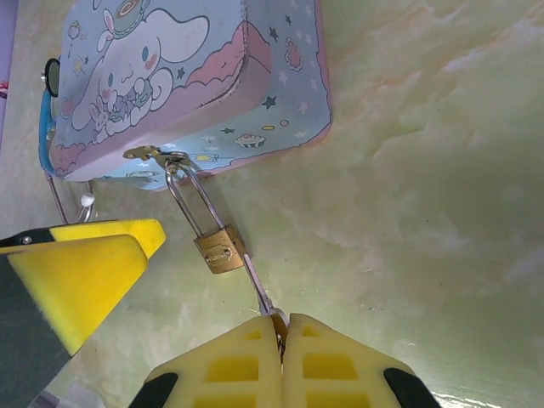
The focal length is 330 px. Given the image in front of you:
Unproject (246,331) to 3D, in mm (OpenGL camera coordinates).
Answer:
(-7, -32, -82)

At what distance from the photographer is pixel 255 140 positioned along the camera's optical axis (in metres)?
0.178

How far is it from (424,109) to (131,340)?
27.5cm

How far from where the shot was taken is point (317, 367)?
0.072 meters

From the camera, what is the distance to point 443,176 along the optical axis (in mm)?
146

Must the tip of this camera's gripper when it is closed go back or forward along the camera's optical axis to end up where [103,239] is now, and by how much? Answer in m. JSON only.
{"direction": "forward", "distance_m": 0.022}

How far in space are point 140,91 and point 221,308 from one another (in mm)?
139

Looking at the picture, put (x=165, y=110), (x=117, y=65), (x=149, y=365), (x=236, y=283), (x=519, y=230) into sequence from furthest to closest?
1. (x=149, y=365)
2. (x=236, y=283)
3. (x=117, y=65)
4. (x=165, y=110)
5. (x=519, y=230)

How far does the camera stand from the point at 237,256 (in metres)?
0.195

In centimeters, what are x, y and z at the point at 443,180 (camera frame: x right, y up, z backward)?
(7.5, 1.1, -14.5)

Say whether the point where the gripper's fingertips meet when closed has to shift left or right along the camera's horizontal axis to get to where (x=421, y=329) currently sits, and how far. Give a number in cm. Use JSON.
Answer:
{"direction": "right", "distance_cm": 6.3}

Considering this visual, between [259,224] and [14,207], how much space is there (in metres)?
0.482

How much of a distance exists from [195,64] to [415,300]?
0.462ft

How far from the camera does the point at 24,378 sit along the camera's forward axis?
9.4 centimetres

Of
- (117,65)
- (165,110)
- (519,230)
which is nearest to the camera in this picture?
(519,230)

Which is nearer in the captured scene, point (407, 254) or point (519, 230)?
point (519, 230)

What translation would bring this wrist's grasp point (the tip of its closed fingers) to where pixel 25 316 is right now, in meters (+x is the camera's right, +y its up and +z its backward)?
(-0.073, 0.004, -0.001)

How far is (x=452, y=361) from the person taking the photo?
0.445ft

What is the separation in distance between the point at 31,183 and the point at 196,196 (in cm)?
36.3

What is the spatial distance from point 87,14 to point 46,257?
0.634 feet

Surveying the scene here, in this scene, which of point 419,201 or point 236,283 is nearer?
point 419,201

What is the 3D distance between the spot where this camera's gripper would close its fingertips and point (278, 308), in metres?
0.100

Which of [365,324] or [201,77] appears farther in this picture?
[365,324]

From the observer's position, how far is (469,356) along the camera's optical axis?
0.132 m

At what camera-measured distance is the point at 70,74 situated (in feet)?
0.734

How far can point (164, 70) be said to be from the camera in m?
0.155

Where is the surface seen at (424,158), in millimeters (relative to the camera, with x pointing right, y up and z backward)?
(69, 21, -151)
